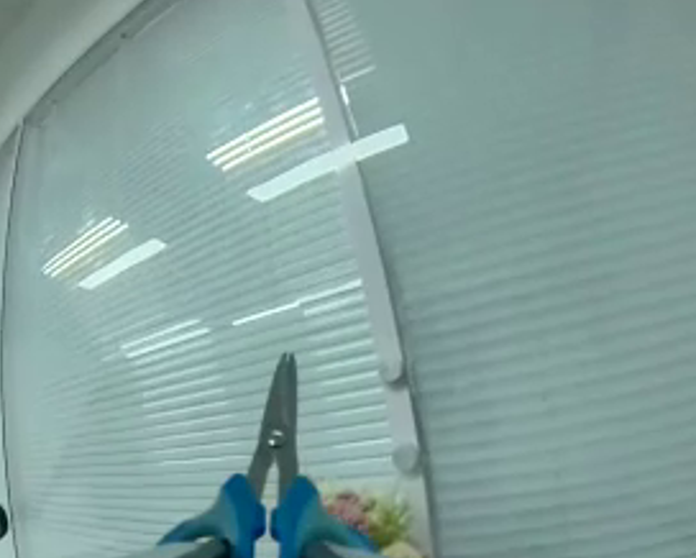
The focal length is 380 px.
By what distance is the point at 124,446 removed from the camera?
1.948 ft

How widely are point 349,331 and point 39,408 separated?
79.4cm

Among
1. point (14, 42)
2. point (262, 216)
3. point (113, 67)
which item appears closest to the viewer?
point (262, 216)

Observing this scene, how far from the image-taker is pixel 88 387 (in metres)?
0.66

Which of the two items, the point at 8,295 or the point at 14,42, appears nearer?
the point at 8,295

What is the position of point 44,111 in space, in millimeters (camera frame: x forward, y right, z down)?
(1079, -1022, -646)

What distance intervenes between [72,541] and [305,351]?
690 millimetres

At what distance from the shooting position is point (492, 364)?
1.510ft

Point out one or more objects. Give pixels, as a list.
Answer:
- blinds (679,211)

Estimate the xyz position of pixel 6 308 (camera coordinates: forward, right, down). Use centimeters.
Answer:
(85.6, -98.7, 4.8)

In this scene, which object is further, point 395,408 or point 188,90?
point 188,90

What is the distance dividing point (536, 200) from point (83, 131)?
3.627 ft

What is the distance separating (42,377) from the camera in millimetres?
726

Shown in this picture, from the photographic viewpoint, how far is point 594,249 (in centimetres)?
45.5

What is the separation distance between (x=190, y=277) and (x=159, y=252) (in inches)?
4.12

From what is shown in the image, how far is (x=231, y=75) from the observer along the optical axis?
74.7 centimetres

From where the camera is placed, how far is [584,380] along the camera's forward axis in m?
0.42

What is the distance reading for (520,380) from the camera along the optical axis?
0.45m
